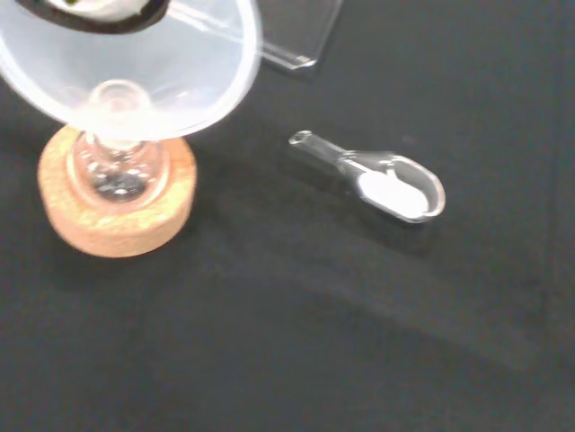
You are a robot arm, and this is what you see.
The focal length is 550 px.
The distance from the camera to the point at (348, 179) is 36.6 cm.
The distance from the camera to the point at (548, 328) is 35.2 cm.
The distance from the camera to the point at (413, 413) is 30.3 cm.
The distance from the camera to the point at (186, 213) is 31.0 cm.
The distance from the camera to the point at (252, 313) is 30.6 cm.
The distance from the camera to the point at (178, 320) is 29.4 cm.
